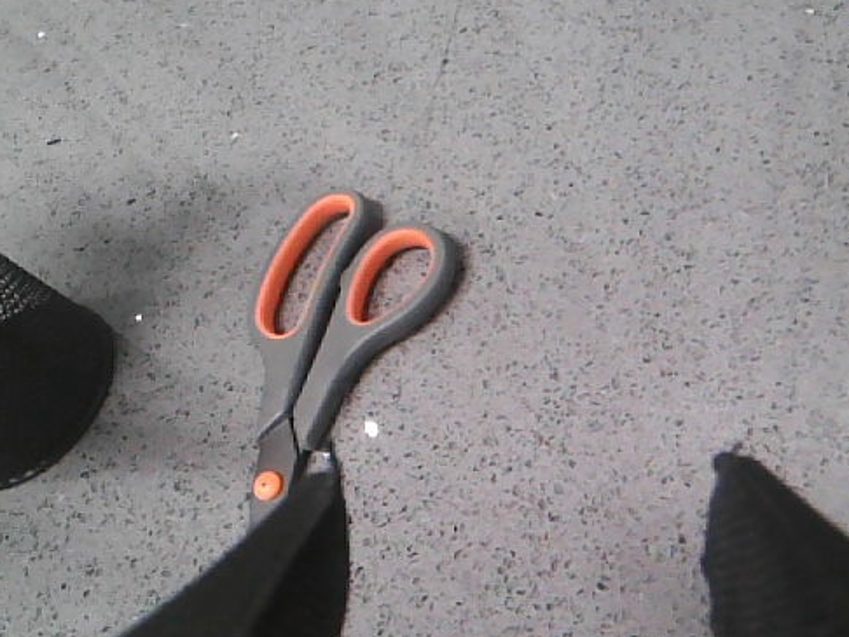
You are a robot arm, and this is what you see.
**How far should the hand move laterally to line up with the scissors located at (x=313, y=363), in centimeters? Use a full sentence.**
Lining my fingers up with the scissors located at (x=313, y=363) takes a sideways move of 7.8 cm left.

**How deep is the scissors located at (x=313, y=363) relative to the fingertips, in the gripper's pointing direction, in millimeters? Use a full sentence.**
The remaining forward travel before the fingers are even with the scissors located at (x=313, y=363) is 187 mm.

